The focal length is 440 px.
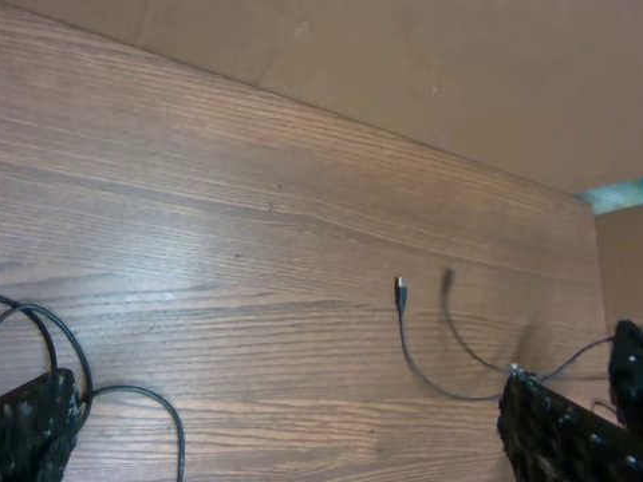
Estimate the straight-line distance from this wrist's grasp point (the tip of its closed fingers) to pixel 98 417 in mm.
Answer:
382

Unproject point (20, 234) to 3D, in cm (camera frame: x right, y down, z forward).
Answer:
(-27.9, -0.6, 38.6)

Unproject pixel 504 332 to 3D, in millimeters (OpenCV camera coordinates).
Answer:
(287, 145, 703)

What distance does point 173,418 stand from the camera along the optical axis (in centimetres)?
42.6

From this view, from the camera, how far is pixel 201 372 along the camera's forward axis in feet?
1.473

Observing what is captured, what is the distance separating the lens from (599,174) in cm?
77.8

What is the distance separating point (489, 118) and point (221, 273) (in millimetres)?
419

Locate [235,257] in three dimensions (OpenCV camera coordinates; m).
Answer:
(-0.099, 0.019, 0.491)

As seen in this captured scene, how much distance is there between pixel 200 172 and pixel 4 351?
0.257 metres

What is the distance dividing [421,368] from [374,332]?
91mm

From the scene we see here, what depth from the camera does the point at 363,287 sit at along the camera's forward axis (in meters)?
0.577

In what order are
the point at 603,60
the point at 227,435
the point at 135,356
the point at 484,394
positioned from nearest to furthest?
the point at 135,356 < the point at 227,435 < the point at 603,60 < the point at 484,394

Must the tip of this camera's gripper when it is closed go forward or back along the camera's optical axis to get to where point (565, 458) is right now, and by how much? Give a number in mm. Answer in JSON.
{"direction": "back", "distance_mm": 17}

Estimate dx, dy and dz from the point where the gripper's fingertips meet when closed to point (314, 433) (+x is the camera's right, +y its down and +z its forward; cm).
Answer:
(-0.2, 18.8, 40.7)

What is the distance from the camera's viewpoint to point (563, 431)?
77 millimetres

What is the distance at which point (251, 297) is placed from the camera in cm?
49.3

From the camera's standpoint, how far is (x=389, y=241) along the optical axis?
614mm

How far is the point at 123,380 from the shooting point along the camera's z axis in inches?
16.10

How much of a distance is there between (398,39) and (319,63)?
0.093 m

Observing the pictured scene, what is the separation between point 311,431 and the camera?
50.1 centimetres

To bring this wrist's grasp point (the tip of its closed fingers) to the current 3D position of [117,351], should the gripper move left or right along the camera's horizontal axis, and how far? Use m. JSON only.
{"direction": "left", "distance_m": 0.192}

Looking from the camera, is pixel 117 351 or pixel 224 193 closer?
pixel 117 351

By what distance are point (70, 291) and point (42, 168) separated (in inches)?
4.85

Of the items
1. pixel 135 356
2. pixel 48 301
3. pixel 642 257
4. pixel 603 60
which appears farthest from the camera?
pixel 642 257

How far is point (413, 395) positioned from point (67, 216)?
46.9cm

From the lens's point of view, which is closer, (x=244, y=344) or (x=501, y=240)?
(x=244, y=344)
